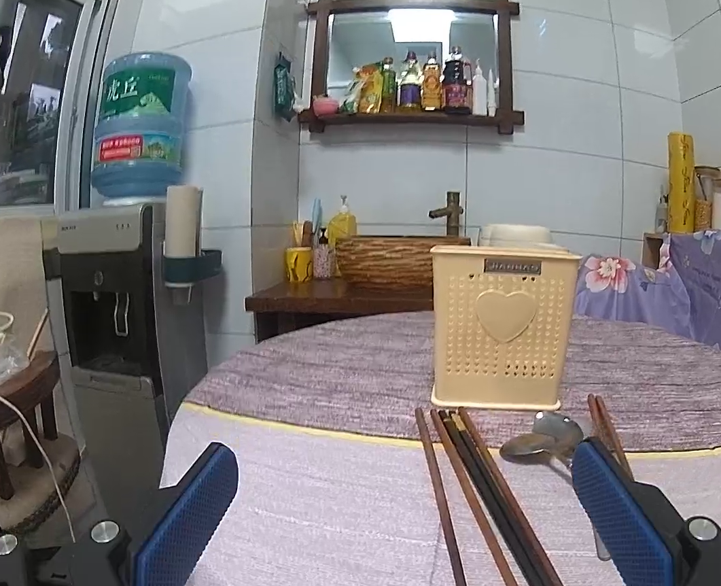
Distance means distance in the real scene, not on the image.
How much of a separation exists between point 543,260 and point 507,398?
0.14 metres

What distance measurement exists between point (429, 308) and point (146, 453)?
0.83 meters

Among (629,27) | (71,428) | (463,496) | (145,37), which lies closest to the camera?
(463,496)

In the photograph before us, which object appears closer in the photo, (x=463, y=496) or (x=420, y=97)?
(x=463, y=496)

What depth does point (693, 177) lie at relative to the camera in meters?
1.02

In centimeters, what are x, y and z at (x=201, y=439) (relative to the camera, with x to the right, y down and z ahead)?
(-14.4, 12.6, 33.6)

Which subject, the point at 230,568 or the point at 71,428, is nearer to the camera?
the point at 230,568

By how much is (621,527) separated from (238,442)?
322mm

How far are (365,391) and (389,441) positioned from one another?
0.369 ft

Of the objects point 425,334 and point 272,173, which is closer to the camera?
point 425,334

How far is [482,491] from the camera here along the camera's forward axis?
254 mm

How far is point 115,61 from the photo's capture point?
0.84m

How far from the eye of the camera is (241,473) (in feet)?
0.94

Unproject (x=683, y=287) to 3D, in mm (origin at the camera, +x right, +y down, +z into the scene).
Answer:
(943, -34, 958)

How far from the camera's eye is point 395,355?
56.9cm

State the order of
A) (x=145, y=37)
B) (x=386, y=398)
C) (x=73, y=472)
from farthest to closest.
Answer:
1. (x=145, y=37)
2. (x=73, y=472)
3. (x=386, y=398)

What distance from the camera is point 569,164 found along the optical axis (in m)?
1.30

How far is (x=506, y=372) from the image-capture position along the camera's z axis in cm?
38.2

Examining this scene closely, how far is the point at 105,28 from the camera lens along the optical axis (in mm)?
936

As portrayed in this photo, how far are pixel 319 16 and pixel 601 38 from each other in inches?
42.62

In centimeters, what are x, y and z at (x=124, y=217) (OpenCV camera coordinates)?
(-55.0, -18.2, 84.5)

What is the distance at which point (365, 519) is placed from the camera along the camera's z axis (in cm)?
23.5

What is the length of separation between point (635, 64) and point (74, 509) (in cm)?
242.0
